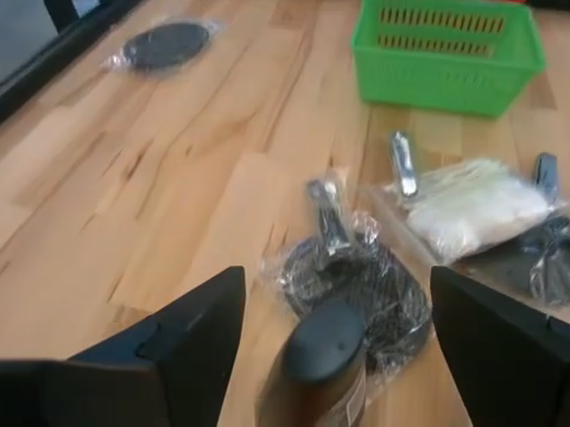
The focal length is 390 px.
Up or down, in the image from the gripper's camera, to point the fingers at the black disc at pixel <159, 49>?
1. up 2. down
=> 1
Tell me the distance from the viewpoint to the black disc at pixel <159, 49>.
1. 216 mm 2. 415 mm
=> 2
Gripper needs to go left or right to reach the black disc at pixel <159, 49>?
1. left 2. right
=> 1
